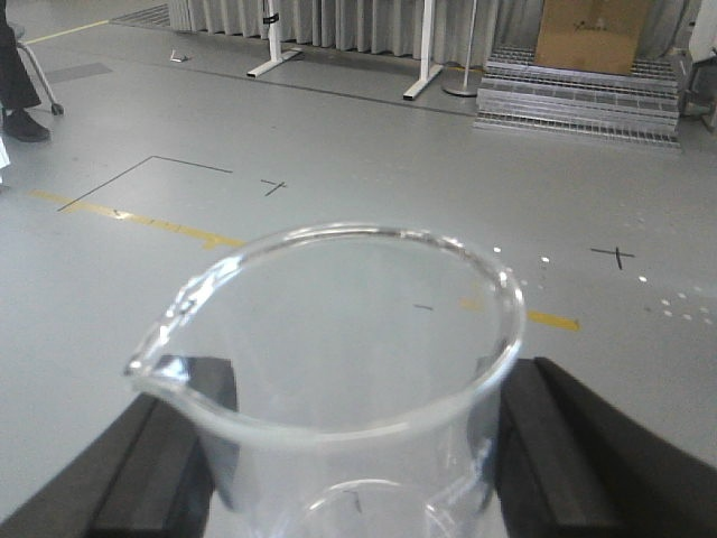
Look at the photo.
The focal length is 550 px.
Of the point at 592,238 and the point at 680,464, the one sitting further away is the point at 592,238.
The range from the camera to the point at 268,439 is 0.10 m.
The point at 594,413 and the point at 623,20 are 3.22 m apart.
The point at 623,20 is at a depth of 2.80 m.
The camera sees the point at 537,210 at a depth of 2.18 m.
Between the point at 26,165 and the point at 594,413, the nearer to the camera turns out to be the point at 594,413.
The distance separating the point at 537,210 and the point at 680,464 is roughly 2.20 m.
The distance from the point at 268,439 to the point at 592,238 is 2.10 m.
